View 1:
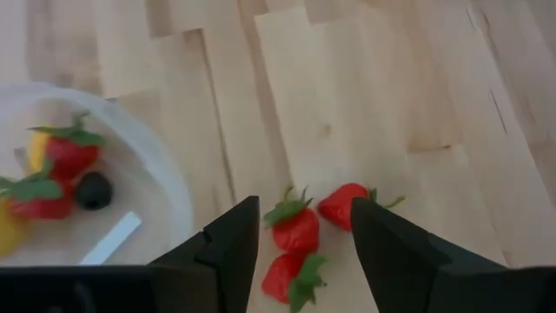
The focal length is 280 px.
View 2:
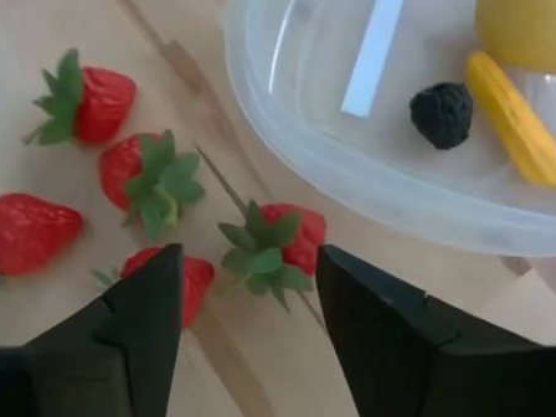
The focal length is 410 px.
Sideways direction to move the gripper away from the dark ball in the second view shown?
Left.
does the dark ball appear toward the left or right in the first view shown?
Left.
